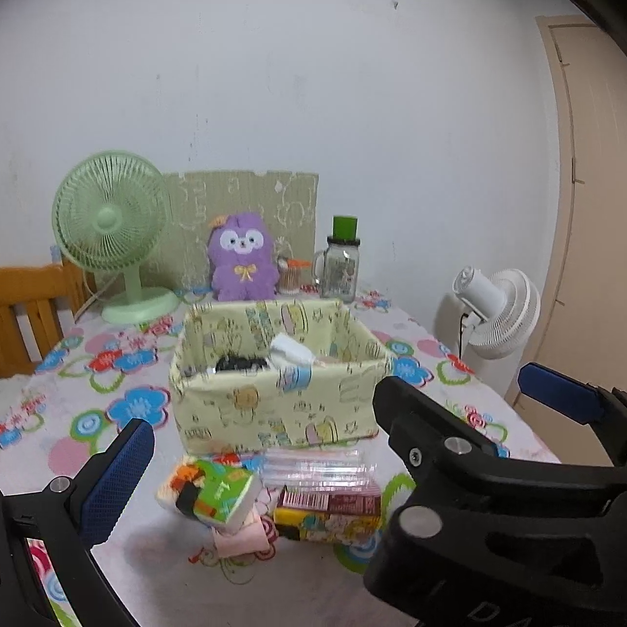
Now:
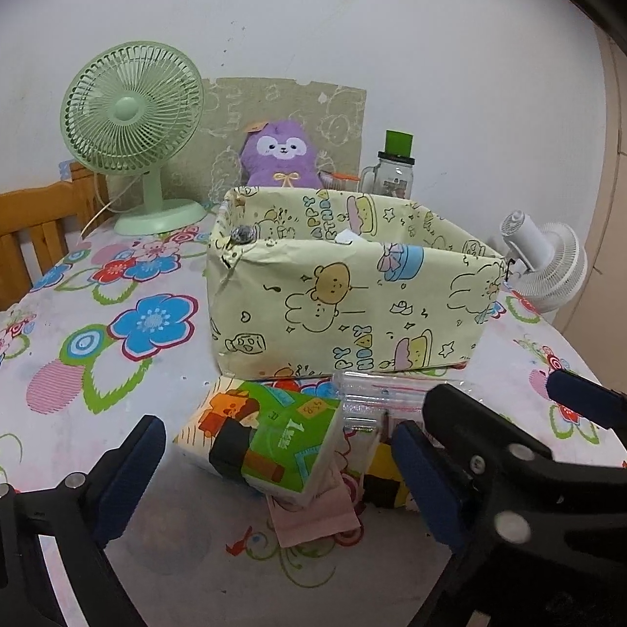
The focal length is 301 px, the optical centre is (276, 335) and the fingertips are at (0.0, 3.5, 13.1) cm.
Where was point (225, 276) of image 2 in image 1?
[180, 397]
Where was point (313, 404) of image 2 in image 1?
[237, 473]
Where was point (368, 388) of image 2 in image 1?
[283, 461]
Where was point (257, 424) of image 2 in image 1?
[203, 485]
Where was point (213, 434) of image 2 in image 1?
[178, 490]
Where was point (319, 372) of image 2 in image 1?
[251, 449]
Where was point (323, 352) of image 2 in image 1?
[251, 437]
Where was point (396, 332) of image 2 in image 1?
[302, 421]
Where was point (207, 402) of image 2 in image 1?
[175, 471]
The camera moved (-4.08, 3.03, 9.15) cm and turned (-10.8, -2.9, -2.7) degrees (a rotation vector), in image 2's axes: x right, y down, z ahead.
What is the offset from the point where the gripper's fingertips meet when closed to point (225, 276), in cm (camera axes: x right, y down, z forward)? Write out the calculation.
Same point in image 1: (180, 397)
Lens distortion: too large to triangulate
Depth by eye ≈ 14.1 cm
Right of the camera = (x - centre x) · depth / focal length = (225 - 276) · 14.1 / 301 = -2.4 cm
Down from the camera = (y - centre y) · depth / focal length = (276 - 335) · 14.1 / 301 = -2.8 cm
From the fingertips = (right, down, depth) - fingertips = (-2.4, -2.8, 14.1) - (0.0, 3.5, 13.1) = (-2.4, -6.3, 1.0) cm
If I closed now, would that point be between the fingertips? no
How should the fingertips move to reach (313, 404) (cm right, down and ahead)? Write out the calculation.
Same point in image 1: (237, 473)
Lens distortion: too large to triangulate
Depth by eye ≈ 14.1 cm
Right of the camera = (x - centre x) · depth / focal length = (313 - 276) · 14.1 / 301 = 1.7 cm
Down from the camera = (y - centre y) · depth / focal length = (404 - 335) · 14.1 / 301 = 3.2 cm
From the fingertips = (right, down, depth) - fingertips = (1.7, 3.2, 14.1) - (0.0, 3.5, 13.1) = (1.7, -0.3, 1.0) cm
If I closed now, would that point be between the fingertips? maybe
